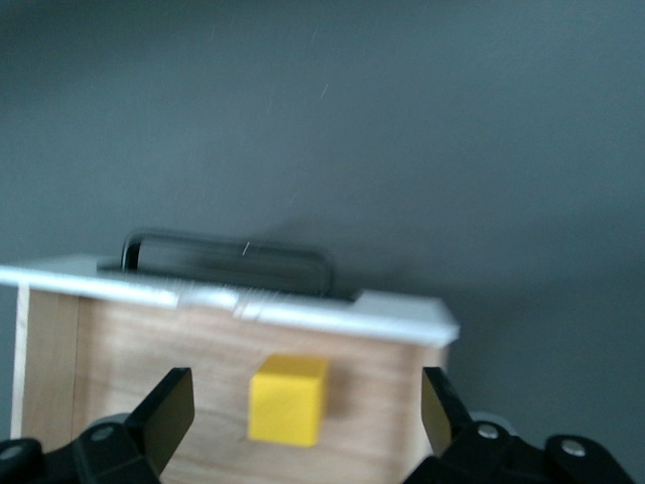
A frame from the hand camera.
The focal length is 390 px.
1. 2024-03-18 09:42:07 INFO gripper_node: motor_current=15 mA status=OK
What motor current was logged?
The logged motor current was 15 mA.
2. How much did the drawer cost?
Can't tell from the photo.
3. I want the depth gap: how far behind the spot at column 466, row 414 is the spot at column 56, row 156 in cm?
Estimated 32.0 centimeters.
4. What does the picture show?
A robot gripper's two black fingers reach over an open wooden drawer with a white front and black handle, with a yellow block inside and a plain grey surface beyond.
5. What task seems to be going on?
Probably picking or placing a block in a drawer.
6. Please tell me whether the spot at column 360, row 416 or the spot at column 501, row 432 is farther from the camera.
The spot at column 360, row 416 lies farther out.
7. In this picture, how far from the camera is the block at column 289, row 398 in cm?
About 27.1 centimeters.
